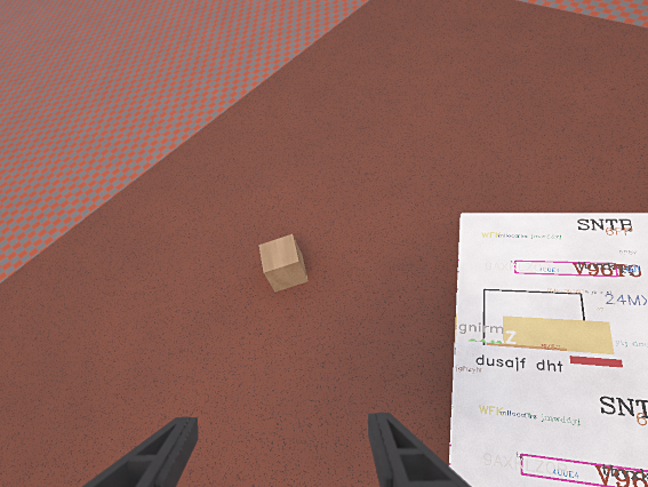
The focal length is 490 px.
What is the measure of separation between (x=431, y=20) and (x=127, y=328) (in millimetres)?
492

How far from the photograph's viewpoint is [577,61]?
49.3 centimetres

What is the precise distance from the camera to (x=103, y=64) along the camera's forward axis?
7.769 ft

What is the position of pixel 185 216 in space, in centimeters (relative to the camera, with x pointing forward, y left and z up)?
(49.0, 13.8, 2.7)

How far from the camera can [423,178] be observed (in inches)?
17.57

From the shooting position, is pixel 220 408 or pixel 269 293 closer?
pixel 220 408

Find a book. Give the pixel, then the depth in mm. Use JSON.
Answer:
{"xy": [574, 366], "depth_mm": 307}

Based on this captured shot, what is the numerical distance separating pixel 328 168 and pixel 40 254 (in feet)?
1.017

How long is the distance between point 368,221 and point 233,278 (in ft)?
0.422

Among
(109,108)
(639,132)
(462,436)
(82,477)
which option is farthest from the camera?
(109,108)

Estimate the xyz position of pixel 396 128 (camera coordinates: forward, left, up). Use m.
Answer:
(0.496, -0.073, 0.116)

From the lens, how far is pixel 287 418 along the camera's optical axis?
34.1cm

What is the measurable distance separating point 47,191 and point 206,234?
1.674 m

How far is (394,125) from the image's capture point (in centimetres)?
49.9

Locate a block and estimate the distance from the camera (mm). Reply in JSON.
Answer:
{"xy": [282, 263], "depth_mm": 387}

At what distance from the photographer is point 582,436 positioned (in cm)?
28.2

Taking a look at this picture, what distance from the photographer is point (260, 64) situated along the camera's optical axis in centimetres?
203.9

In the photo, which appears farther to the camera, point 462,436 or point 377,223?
point 377,223

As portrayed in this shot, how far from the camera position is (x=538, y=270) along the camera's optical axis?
1.156ft
